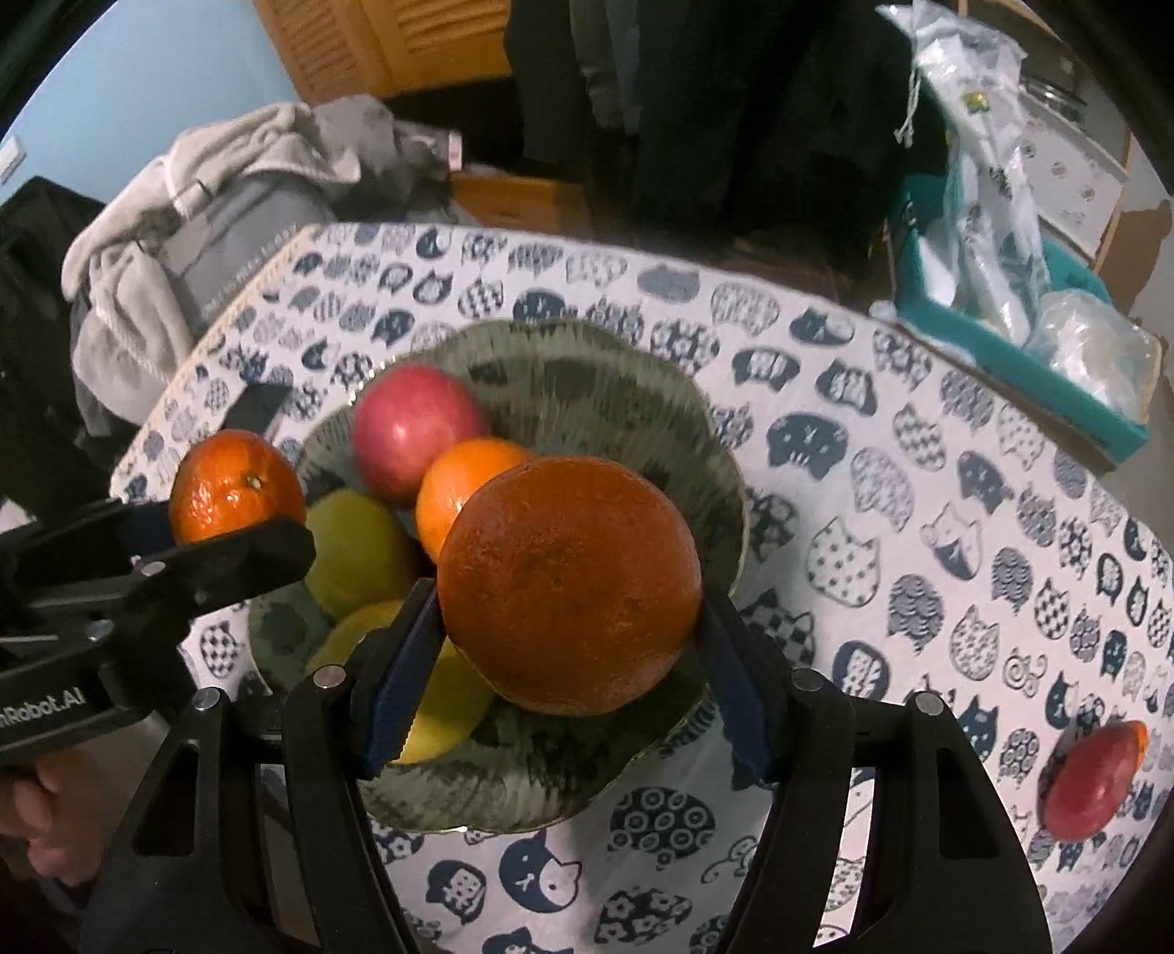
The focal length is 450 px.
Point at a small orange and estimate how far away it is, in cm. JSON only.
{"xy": [475, 461], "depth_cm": 18.2}
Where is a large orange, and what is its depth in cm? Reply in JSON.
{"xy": [569, 574], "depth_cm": 9.0}
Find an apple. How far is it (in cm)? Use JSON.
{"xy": [413, 412], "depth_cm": 19.9}
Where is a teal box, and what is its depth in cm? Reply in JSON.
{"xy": [910, 296], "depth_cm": 28.1}
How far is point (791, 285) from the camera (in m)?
0.564
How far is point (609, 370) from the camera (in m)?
0.248
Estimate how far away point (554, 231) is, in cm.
72.0
